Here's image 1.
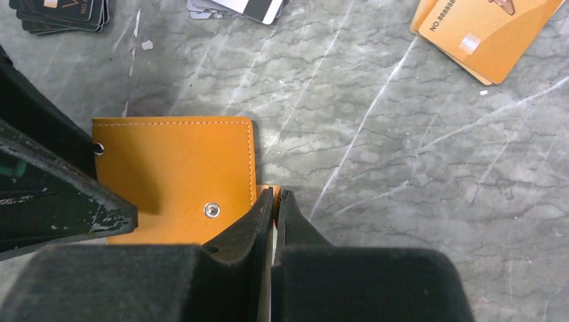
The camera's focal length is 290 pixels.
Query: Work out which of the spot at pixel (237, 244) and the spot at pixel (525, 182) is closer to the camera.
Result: The spot at pixel (237, 244)
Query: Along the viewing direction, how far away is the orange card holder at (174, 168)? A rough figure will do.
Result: Roughly 16 centimetres
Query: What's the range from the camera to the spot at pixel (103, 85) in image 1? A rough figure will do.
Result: Roughly 18 centimetres
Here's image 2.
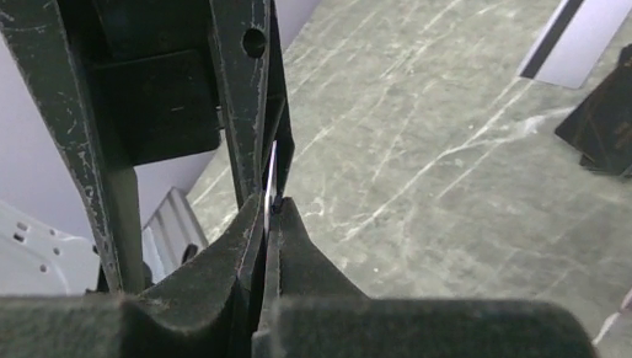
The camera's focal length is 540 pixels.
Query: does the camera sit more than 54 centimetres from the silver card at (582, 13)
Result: No
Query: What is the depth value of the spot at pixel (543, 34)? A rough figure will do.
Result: Roughly 38 centimetres
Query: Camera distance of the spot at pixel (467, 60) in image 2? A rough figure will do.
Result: Roughly 43 centimetres
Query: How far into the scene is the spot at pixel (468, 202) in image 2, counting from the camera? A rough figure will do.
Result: Roughly 37 centimetres
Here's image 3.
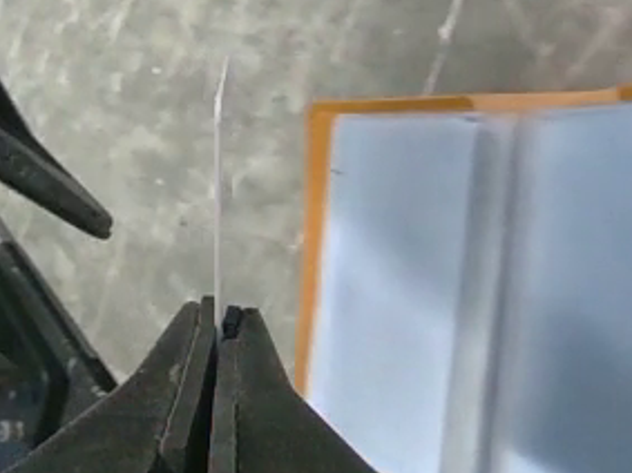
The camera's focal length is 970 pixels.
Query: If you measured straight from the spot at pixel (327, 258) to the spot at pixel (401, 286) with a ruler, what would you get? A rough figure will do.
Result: Roughly 3 centimetres
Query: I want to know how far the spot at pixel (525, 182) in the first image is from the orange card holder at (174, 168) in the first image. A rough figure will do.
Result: Roughly 20 centimetres
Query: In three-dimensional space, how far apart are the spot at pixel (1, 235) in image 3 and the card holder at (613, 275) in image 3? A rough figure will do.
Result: Roughly 37 centimetres
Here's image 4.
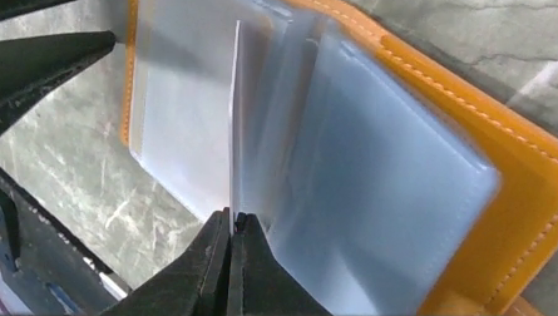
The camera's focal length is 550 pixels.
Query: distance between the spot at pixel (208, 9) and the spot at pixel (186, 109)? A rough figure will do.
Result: Roughly 4 centimetres
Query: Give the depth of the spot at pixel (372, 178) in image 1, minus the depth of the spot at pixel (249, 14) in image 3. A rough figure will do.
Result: -15 centimetres
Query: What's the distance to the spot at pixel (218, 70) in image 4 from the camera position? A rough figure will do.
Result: Roughly 17 centimetres
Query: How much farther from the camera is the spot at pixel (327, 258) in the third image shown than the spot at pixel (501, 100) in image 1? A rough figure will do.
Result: 10 centimetres
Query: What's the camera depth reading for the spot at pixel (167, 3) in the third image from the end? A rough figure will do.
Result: Roughly 18 centimetres
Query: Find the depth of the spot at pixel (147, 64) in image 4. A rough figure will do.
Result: Roughly 20 centimetres
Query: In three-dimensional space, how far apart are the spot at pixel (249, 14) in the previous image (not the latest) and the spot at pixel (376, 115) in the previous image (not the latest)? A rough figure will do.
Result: Roughly 9 centimetres
